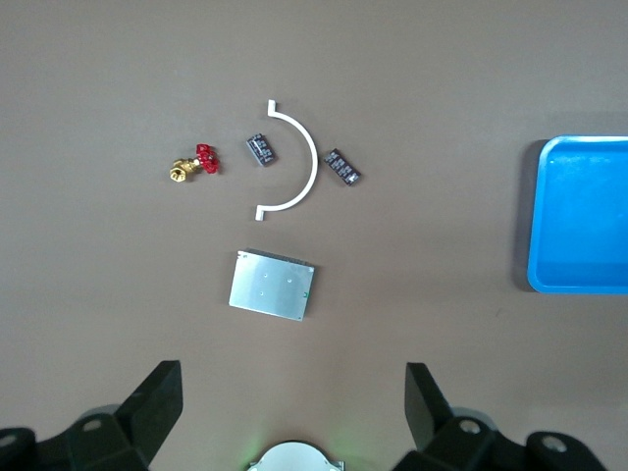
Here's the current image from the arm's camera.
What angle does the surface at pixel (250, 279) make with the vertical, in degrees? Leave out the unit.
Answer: 90
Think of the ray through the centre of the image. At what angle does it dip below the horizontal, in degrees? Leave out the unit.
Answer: 81
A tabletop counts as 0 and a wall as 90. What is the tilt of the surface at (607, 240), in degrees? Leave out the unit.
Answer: 0
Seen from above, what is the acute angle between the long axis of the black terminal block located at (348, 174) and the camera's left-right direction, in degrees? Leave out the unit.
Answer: 44
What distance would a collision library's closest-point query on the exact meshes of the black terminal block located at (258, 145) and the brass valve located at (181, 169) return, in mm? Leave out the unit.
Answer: 85
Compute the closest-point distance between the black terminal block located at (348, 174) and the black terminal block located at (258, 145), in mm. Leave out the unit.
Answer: 81
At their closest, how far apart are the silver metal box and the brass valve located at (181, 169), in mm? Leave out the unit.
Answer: 148
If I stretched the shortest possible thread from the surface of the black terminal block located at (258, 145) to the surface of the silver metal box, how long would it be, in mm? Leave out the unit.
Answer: 140
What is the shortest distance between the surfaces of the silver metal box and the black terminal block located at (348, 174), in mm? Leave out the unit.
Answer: 146
